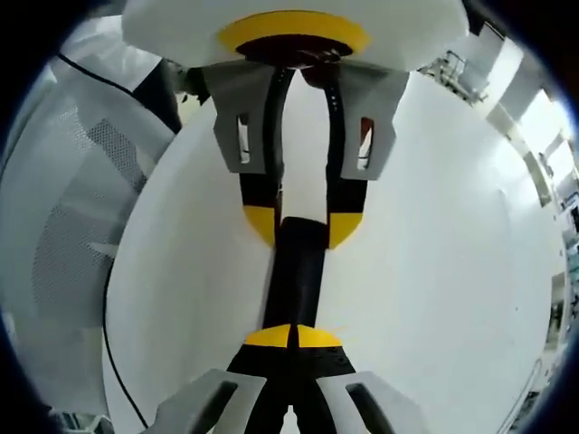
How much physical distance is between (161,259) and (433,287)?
0.882ft

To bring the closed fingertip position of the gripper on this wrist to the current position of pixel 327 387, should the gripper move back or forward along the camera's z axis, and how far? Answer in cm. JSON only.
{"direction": "back", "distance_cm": 8.3}

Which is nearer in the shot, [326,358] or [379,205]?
[326,358]

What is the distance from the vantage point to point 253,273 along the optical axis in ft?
0.495

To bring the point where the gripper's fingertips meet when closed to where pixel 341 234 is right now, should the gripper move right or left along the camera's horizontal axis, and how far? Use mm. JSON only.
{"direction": "right", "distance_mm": 22}

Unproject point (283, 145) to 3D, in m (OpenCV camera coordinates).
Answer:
(-0.008, -0.094, 0.194)

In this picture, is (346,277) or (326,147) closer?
(346,277)

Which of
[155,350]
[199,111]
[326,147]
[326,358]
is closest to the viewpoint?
[326,358]

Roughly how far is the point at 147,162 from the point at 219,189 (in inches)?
5.16

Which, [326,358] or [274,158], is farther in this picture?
[274,158]

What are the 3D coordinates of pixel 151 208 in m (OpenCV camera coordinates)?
(-0.153, -0.025, 0.169)

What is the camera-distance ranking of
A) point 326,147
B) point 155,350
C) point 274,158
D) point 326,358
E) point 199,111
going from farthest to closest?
point 199,111 > point 326,147 > point 155,350 > point 274,158 > point 326,358

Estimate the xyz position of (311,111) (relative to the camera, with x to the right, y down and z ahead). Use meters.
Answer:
(0.027, -0.158, 0.216)

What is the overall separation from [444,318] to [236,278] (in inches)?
8.32

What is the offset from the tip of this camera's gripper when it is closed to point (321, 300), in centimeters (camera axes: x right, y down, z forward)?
(1.3, 0.0, 1.7)

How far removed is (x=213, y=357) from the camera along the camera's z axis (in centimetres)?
12.6

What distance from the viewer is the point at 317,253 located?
0.143 meters

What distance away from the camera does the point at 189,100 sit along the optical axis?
90.6cm

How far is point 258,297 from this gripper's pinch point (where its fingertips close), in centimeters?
4.1

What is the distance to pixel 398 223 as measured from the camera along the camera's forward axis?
0.548 feet

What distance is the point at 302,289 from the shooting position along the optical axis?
5.17 inches

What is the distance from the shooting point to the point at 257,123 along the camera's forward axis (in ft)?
0.261

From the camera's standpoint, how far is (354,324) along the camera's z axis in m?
0.138

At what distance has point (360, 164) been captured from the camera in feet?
0.296

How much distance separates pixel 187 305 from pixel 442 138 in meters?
0.421

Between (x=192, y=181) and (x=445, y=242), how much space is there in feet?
0.934

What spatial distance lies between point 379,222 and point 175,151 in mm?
250
